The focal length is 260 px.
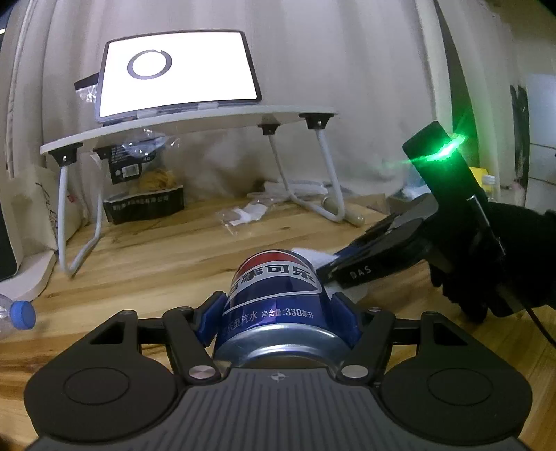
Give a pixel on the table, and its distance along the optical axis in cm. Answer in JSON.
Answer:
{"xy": [156, 257], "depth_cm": 38.0}

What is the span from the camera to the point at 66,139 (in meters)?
0.232

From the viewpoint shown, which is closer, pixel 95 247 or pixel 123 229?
pixel 95 247

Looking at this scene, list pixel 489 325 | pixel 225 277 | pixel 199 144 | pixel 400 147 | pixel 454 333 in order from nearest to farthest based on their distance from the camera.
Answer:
1. pixel 454 333
2. pixel 489 325
3. pixel 225 277
4. pixel 199 144
5. pixel 400 147

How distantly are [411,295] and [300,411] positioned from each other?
0.243m

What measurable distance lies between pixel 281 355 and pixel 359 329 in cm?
3.0

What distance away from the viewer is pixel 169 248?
41.3cm

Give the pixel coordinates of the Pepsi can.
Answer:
(275, 298)

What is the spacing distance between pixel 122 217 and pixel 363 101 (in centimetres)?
81.2

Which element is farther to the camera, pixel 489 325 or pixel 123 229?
pixel 123 229

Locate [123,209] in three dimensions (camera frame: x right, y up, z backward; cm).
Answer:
(-39.6, 6.8, -58.1)

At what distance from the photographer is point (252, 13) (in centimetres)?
55.1

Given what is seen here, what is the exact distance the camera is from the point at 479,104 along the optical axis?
0.924 metres

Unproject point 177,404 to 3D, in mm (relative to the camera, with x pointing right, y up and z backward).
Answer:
(-24, -40, -48)

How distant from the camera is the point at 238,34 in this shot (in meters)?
0.353

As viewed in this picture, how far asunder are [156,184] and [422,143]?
609mm

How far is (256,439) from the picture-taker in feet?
0.129

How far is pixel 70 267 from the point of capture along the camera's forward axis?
315 mm

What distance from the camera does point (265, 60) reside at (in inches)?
24.33
